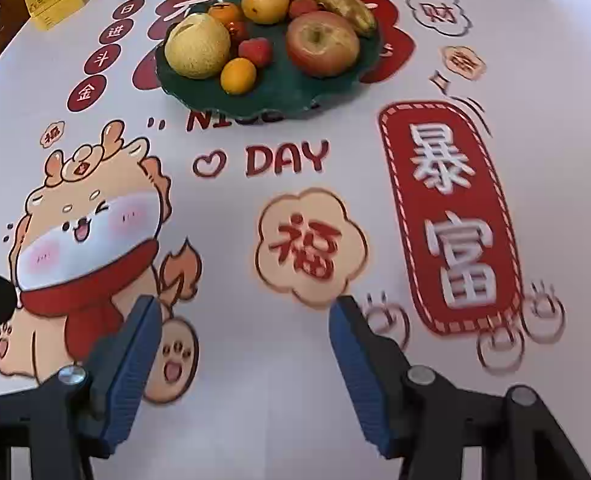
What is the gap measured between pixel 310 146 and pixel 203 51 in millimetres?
137

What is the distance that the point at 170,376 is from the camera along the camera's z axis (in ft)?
0.78

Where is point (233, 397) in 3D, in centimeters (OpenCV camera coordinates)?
(-3.8, 10.6, 22.9)

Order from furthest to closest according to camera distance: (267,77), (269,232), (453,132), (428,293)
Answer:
(267,77)
(453,132)
(269,232)
(428,293)

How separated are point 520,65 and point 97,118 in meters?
0.49

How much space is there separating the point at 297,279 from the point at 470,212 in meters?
0.14

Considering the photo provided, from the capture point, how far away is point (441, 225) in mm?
268

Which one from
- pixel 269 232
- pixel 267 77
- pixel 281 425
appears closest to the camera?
pixel 281 425

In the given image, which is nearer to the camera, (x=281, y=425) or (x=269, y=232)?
(x=281, y=425)

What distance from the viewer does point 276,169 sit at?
29.9 cm

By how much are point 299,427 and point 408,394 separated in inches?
6.53

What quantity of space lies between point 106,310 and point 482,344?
0.28 metres

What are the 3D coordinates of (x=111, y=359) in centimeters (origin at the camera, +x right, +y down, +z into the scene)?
(-4.6, 3.2, 8.3)

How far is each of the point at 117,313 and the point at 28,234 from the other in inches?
5.57

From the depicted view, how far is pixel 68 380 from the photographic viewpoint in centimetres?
7.1

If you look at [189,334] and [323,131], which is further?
[323,131]

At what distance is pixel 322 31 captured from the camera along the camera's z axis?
0.29 meters

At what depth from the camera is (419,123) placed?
1.010ft

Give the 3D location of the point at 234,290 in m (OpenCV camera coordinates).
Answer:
(-0.043, 0.036, 0.260)

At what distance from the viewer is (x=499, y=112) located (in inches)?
12.12

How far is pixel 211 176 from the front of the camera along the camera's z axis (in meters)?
0.30

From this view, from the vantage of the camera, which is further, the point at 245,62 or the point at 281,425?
the point at 245,62

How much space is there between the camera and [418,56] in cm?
34.6
